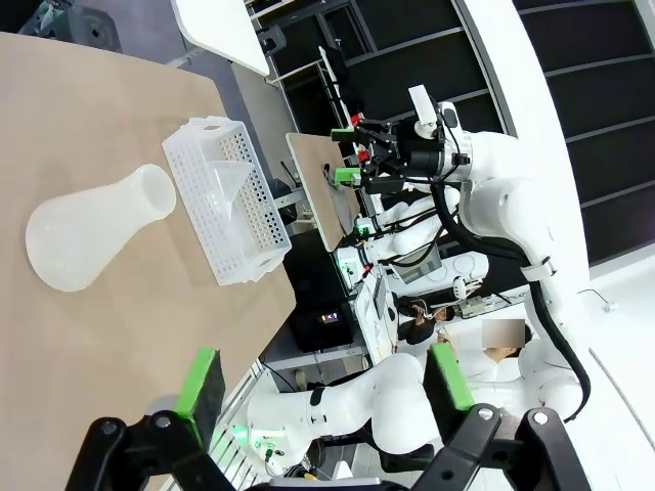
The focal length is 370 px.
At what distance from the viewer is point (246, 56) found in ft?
3.625

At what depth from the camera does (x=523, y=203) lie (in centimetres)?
51.0

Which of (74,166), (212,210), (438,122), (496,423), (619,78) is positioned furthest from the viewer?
(619,78)

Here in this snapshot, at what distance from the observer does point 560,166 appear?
3.927 m

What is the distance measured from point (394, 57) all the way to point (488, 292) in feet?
11.024

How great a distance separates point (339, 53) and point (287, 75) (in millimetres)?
723

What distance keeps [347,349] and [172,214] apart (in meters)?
1.648

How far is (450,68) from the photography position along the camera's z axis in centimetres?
418.8

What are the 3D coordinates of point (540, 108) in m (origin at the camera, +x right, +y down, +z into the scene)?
(2.662, -1.773, 3.801)

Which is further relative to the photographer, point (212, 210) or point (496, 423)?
point (212, 210)

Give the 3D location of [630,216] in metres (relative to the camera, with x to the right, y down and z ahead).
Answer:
(4.164, -0.490, 3.801)

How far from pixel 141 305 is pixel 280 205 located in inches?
54.01

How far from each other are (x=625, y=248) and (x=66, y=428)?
575.8 cm

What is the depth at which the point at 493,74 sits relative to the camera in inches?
153.01

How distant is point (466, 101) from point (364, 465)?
427.1 cm

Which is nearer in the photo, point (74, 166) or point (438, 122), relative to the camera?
point (74, 166)

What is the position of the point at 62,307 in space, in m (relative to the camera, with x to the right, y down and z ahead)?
(-0.277, 0.058, 0.319)

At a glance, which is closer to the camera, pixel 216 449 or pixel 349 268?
pixel 216 449

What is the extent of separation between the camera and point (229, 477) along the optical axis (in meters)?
0.660

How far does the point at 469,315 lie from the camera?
4500 millimetres

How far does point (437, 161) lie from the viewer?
533mm

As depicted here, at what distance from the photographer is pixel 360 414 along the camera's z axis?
28.49 inches

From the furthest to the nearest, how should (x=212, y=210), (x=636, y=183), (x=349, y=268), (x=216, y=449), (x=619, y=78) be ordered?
(x=636, y=183) → (x=619, y=78) → (x=349, y=268) → (x=216, y=449) → (x=212, y=210)
